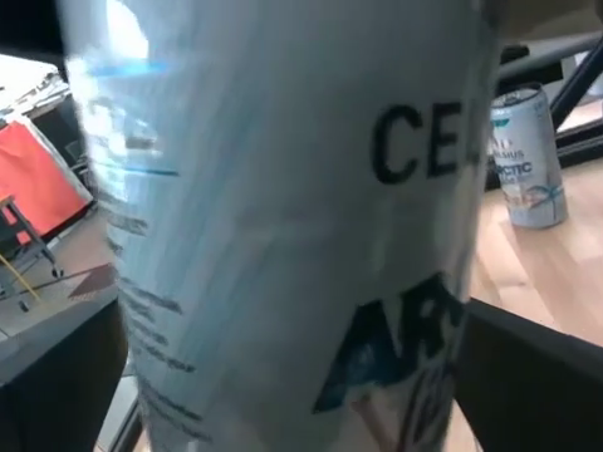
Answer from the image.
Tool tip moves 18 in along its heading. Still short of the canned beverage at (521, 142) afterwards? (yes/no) No.
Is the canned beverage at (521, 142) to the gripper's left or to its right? Right.
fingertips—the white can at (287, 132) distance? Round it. 3 in.
